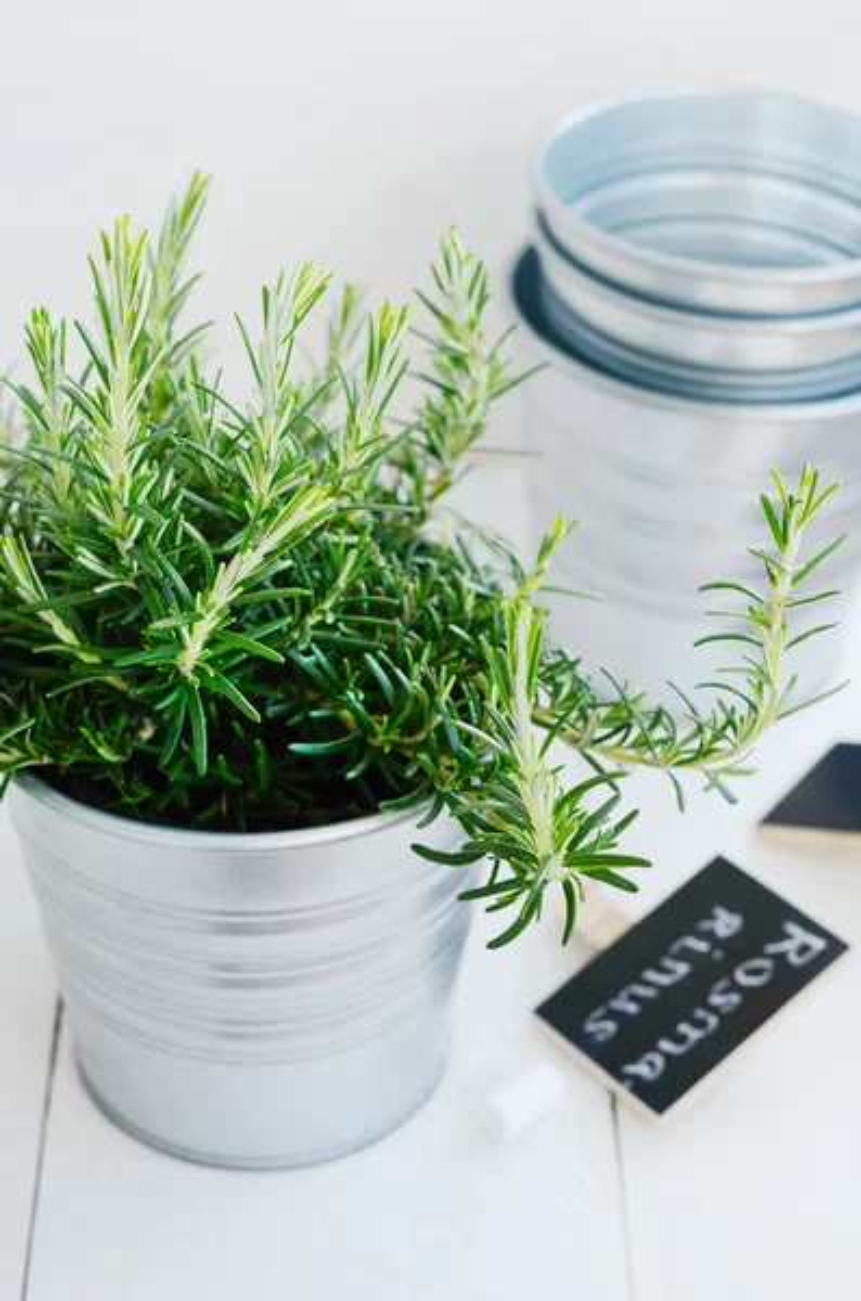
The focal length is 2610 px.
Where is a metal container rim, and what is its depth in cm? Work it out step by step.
Location: (209, 838)
Opposite edges: (14, 786), (413, 820)
Span in the image = sqrt((413 - 14)^2 + (820 - 786)^2) = 400 px
Actual span ≈ 9.5 cm
Distance from the camera = focal length * actual span / span in the image = 2610 * 9.5 / 400 = 62.0 cm
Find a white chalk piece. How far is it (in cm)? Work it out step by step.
Location: (523, 1102)
Opposite edges: (489, 1132), (558, 1072)
Span in the image = sqrt((558 - 489)^2 + (1132 - 1072)^2) = 91 px
Actual span ≈ 2.6 cm
Distance from the camera = focal length * actual span / span in the image = 2610 * 2.6 / 91 = 74.6 cm
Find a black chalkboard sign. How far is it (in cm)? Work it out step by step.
Location: (690, 985)
Opposite edges: (586, 1057), (799, 911)
Span in the image = sqrt((799 - 586)^2 + (1057 - 911)^2) = 258 px
Actual span ≈ 7.6 cm
Distance from the camera = focal length * actual span / span in the image = 2610 * 7.6 / 258 = 76.9 cm
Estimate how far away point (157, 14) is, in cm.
86.7
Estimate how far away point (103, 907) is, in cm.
64.7
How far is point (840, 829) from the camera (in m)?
0.817
